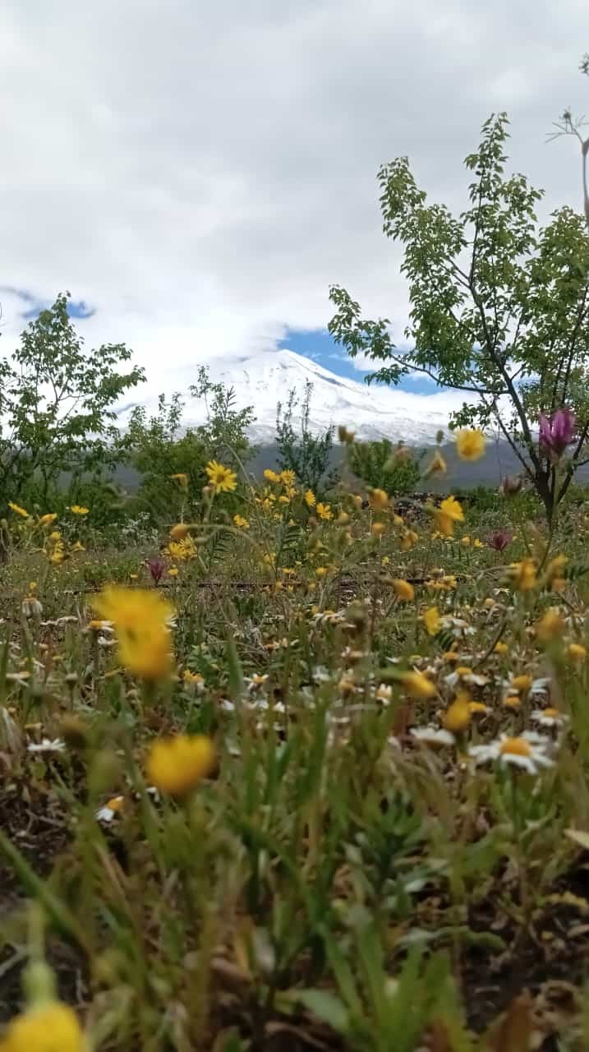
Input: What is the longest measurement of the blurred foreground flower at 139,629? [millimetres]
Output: 28 mm
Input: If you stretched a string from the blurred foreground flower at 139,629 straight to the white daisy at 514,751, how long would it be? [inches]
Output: 6.2 in
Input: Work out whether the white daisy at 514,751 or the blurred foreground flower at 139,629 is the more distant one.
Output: The white daisy
